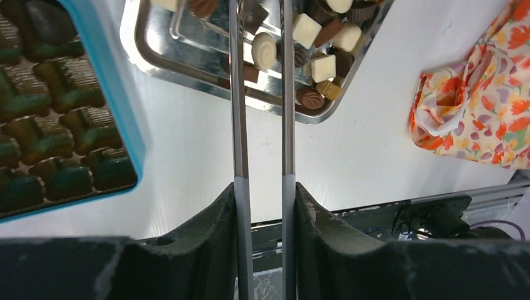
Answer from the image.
Without touching the camera, which way should the tray at (175, 44) be moved sideways so that it's centred horizontally in the frame?
right
left or right: which way does the tray at (175, 44) go to reach the chocolate at (334, 26)?
right
